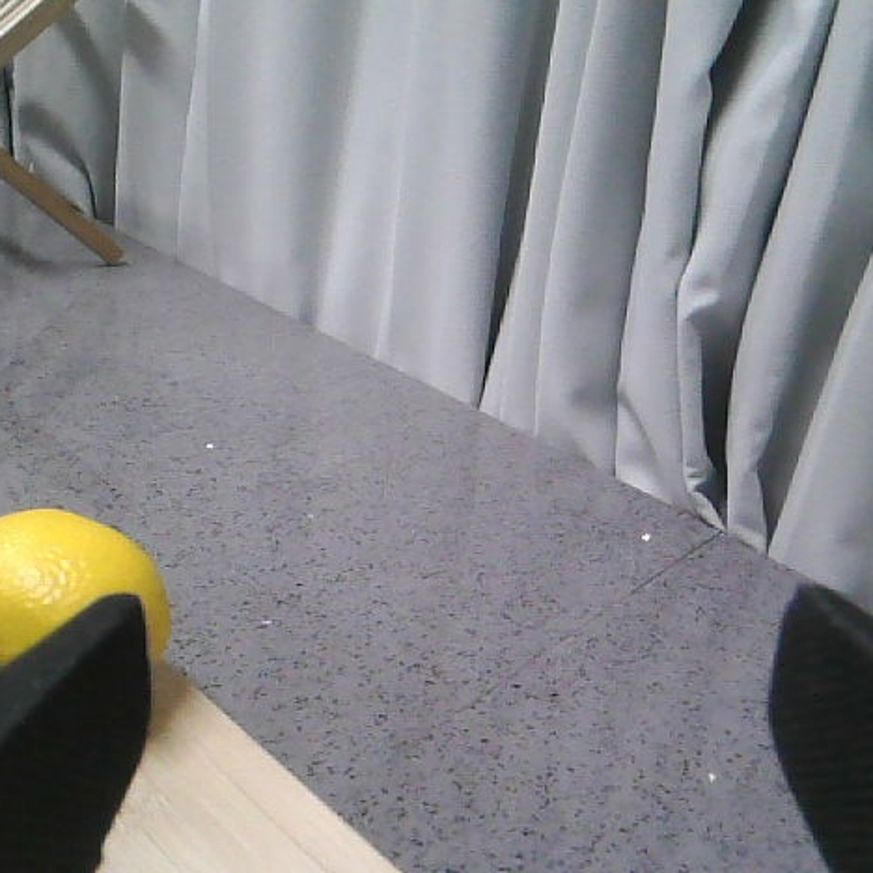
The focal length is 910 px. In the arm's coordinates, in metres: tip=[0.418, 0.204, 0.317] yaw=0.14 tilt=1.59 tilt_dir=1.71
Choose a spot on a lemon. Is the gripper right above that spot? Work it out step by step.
Lemon: at (51, 582)
Going straight down, the gripper lands: below the picture
Error right in the picture ≈ -0.123 m
Error up in the picture ≈ 0.162 m
Picture right, in the arm's axes = (cos(yaw), sin(yaw)) = (cos(0.14), sin(0.14)) = (0.990, 0.140)
Picture up, in the arm's axes = (-sin(yaw), cos(yaw)) = (-0.140, 0.990)
Move = error right · picture right + error up · picture up = -0.123 · (0.990, 0.140) + 0.162 · (-0.140, 0.990) = (-0.144, 0.143) m
Target = tip + move = (0.418, 0.204) + (-0.144, 0.143) = (0.274, 0.347) m
Distance to move = √((-0.144)² + 0.143²) = 0.203 m
Lined up (within 0.02 m)? 0.203 ≥ 0.02, so no
